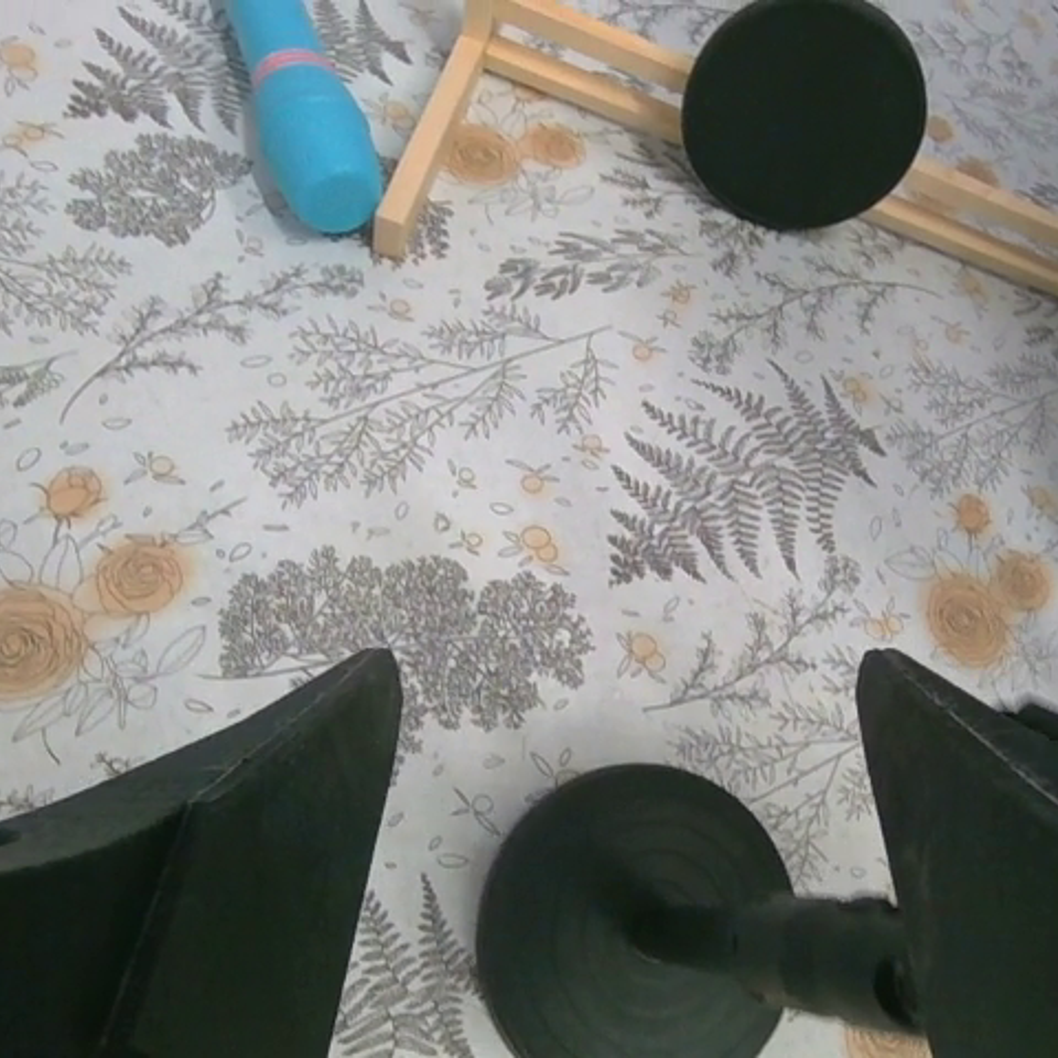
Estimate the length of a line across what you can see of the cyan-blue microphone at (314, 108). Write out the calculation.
Actual size ~ 4.1 cm
Opposite edges: (257, 128), (353, 96)
Size in pixels = sqrt((353 - 257)**2 + (128 - 96)**2) = 101 px
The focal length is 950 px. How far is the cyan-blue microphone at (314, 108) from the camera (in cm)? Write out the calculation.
Distance = focal length * actual size / size in pixels = 950 * 4.1 / 101 = 38.6 cm
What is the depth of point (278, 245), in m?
0.395
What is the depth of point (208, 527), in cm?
33.8
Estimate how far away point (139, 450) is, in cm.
34.2
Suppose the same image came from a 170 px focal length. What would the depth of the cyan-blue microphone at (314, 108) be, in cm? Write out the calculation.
Distance = focal length * actual size / size in pixels = 170 * 4.1 / 101 = 6.9 cm
